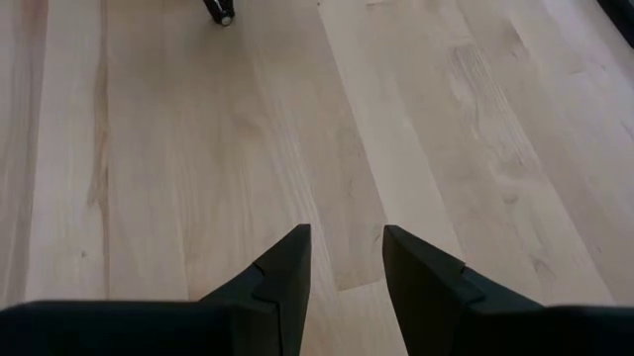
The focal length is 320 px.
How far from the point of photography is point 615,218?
248mm

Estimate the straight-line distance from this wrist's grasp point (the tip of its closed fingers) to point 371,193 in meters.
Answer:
0.14

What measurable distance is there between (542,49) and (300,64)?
0.795ft

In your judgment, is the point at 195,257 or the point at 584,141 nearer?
the point at 195,257

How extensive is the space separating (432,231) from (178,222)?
180 mm

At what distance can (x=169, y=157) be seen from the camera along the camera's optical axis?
0.24 m

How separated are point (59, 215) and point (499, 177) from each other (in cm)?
32.4

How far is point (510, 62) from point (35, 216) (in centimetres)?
41.0

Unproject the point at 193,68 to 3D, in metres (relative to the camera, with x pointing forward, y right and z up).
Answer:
(0.271, -0.106, 0.094)

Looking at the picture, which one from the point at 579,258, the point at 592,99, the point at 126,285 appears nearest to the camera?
the point at 126,285

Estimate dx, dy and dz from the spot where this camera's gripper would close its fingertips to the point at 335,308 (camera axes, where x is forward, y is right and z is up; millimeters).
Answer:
(98, 0, -65)

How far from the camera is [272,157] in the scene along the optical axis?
0.809 feet

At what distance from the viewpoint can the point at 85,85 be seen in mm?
257

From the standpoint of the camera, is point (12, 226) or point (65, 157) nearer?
point (12, 226)

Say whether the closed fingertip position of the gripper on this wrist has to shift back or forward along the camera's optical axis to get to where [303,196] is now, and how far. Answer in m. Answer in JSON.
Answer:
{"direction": "forward", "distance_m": 0.127}

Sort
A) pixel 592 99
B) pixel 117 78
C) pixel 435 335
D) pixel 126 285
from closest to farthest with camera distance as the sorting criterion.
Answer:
1. pixel 435 335
2. pixel 126 285
3. pixel 117 78
4. pixel 592 99

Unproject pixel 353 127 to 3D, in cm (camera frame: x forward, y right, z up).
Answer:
(26.3, 2.8, 4.3)

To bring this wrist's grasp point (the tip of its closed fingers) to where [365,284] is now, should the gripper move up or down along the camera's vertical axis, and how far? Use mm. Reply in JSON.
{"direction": "down", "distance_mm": 51}

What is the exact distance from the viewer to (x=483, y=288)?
6.3cm

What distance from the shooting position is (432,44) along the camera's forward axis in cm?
30.4

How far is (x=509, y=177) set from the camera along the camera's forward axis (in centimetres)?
25.5

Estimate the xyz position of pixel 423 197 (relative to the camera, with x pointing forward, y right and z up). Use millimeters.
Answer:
(243, 79, -13)

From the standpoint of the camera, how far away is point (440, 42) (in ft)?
1.01

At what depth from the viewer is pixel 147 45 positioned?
0.906 ft

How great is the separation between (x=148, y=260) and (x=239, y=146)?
101 millimetres

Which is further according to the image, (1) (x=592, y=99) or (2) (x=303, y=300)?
(1) (x=592, y=99)

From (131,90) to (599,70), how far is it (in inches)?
16.99
